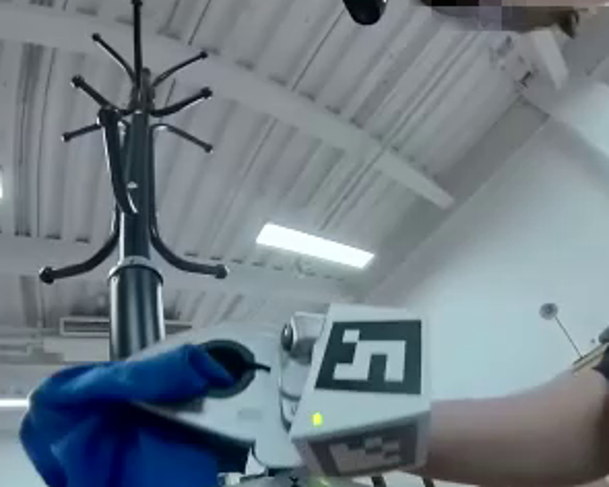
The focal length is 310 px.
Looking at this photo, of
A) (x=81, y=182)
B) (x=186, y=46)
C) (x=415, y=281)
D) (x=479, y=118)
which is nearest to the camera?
(x=186, y=46)

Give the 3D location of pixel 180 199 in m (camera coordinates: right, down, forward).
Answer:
(-0.997, -0.389, 2.479)

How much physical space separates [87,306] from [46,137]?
179.6cm

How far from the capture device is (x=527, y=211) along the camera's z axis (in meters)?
2.702

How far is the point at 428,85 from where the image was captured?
8.156 feet

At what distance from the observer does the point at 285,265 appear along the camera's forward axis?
338.4 centimetres

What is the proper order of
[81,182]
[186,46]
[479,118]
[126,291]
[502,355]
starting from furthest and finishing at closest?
[479,118]
[502,355]
[81,182]
[186,46]
[126,291]

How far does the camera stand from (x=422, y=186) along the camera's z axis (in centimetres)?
291.8

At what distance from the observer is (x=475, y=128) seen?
2.902m

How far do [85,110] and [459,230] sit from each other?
338.0 cm

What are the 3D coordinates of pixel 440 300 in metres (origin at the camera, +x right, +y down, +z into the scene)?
(1.389, 0.533, 3.006)

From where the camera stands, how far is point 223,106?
2.139 meters

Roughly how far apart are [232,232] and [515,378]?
112.02 inches

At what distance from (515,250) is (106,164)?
347.5 centimetres

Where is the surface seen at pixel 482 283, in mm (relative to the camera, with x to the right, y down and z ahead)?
(1701, 322, 2775)

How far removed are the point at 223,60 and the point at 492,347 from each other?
307.2 cm

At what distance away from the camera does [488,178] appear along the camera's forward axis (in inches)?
118.90

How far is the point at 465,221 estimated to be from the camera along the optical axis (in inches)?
123.58

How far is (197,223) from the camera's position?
2685mm

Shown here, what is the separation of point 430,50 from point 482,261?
190.4 cm

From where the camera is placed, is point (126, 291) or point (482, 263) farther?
point (482, 263)

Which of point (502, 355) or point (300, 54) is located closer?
point (300, 54)

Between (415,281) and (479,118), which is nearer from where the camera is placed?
(479,118)
